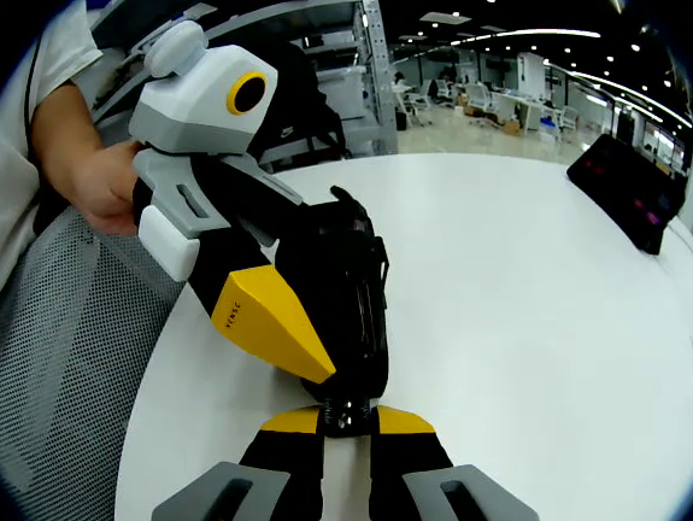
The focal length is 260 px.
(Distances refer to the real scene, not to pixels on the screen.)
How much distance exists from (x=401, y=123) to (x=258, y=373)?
397.0cm

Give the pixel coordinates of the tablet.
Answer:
(633, 195)

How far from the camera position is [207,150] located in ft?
0.40

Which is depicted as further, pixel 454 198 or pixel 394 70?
pixel 394 70

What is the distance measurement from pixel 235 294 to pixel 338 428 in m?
0.08

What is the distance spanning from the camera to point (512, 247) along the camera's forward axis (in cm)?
20.3

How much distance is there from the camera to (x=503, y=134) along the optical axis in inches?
117.37

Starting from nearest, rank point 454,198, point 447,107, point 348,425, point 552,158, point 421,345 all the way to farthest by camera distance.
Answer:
1. point 348,425
2. point 421,345
3. point 454,198
4. point 552,158
5. point 447,107

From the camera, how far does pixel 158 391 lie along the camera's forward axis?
13.9 cm

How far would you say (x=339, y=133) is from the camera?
87.1cm

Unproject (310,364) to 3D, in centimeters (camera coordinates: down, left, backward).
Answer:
(3.6, 1.3, -8.4)

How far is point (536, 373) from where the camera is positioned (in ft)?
0.38

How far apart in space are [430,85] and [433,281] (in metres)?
5.72

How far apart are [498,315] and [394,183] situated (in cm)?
22.4

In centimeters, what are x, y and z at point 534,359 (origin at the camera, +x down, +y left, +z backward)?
(6.2, -12.3, -12.3)

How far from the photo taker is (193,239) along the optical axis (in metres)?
0.08

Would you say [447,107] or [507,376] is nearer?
[507,376]

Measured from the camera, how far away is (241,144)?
0.14 m
